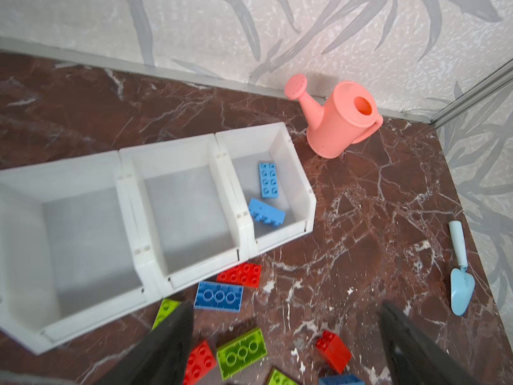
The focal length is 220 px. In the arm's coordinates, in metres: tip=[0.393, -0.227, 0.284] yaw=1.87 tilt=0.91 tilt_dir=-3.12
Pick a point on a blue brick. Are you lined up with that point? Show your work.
Blue brick: at (217, 295)
Going straight down, the gripper lands at: (224, 297)
Error right in the picture ~ -0.010 m
Error up in the picture ~ 0.001 m
Picture right, in the arm's axes = (cos(yaw), sin(yaw)) = (cos(1.87), sin(1.87)) = (-0.295, 0.956)
Picture up, in the arm's axes = (-sin(yaw), cos(yaw)) = (-0.956, -0.295)
Move = error right * picture right + error up * picture up = -0.010 * (-0.295, 0.956) + 0.001 * (-0.956, -0.295) = (0.002, -0.010) m
New position = tip + move = (0.393, -0.227) + (0.002, -0.010) = (0.395, -0.237) m
Length of the move = sqrt(0.002**2 + (-0.010)**2) = 0.010 m
Lined up (within 0.02 m)? 0.010 < 0.02, so yes
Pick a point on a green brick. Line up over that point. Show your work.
Green brick: at (243, 350)
Going straight down, the gripper lands at: (224, 297)
Error right in the picture ~ 0.032 m
Error up in the picture ~ -0.065 m
Picture right, in the arm's axes = (cos(yaw), sin(yaw)) = (cos(1.87), sin(1.87)) = (-0.295, 0.956)
Picture up, in the arm's axes = (-sin(yaw), cos(yaw)) = (-0.956, -0.295)
Move = error right * picture right + error up * picture up = 0.032 * (-0.295, 0.956) + (-0.065) * (-0.956, -0.295) = (0.053, 0.050) m
New position = tip + move = (0.393, -0.227) + (0.053, 0.050) = (0.446, -0.177) m
Length of the move = sqrt(0.053**2 + 0.050**2) = 0.073 m
Lined up already (within 0.02 m)? 0.073 >= 0.02, so no
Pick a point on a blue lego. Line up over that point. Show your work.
Blue lego: at (264, 213)
Going straight down, the gripper lands at: (224, 297)
Error right in the picture ~ 0.050 m
Error up in the picture ~ 0.118 m
Picture right, in the arm's axes = (cos(yaw), sin(yaw)) = (cos(1.87), sin(1.87)) = (-0.295, 0.956)
Picture up, in the arm's axes = (-sin(yaw), cos(yaw)) = (-0.956, -0.295)
Move = error right * picture right + error up * picture up = 0.050 * (-0.295, 0.956) + 0.118 * (-0.956, -0.295) = (-0.128, 0.013) m
New position = tip + move = (0.393, -0.227) + (-0.128, 0.013) = (0.265, -0.214) m
Length of the move = sqrt((-0.128)**2 + 0.013**2) = 0.129 m
Lined up already (within 0.02 m)? 0.129 >= 0.02, so no
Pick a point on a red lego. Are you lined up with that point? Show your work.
Red lego: at (332, 349)
Going straight down, the gripper lands at: (224, 297)
Error right in the picture ~ 0.168 m
Error up in the picture ~ -0.071 m
Picture right, in the arm's axes = (cos(yaw), sin(yaw)) = (cos(1.87), sin(1.87)) = (-0.295, 0.956)
Picture up, in the arm's axes = (-sin(yaw), cos(yaw)) = (-0.956, -0.295)
Move = error right * picture right + error up * picture up = 0.168 * (-0.295, 0.956) + (-0.071) * (-0.956, -0.295) = (0.018, 0.182) m
New position = tip + move = (0.393, -0.227) + (0.018, 0.182) = (0.411, -0.045) m
Length of the move = sqrt(0.018**2 + 0.182**2) = 0.183 m
Lined up (within 0.02 m)? 0.183 >= 0.02, so no
